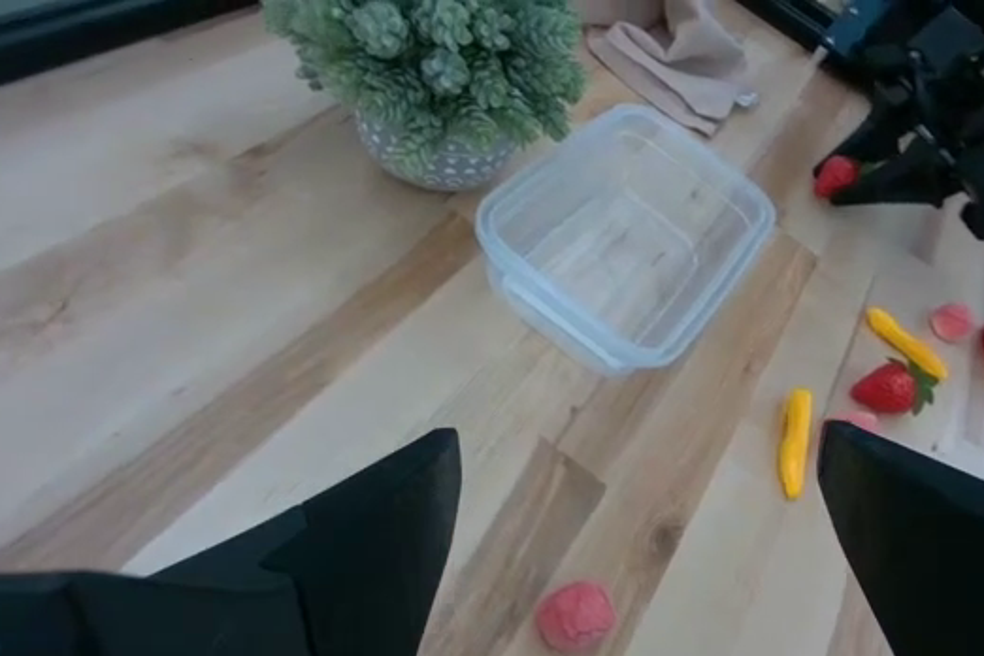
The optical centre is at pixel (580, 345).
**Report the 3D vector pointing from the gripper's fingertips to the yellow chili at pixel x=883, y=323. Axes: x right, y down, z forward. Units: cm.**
(20.2, -3.5, 31.8)

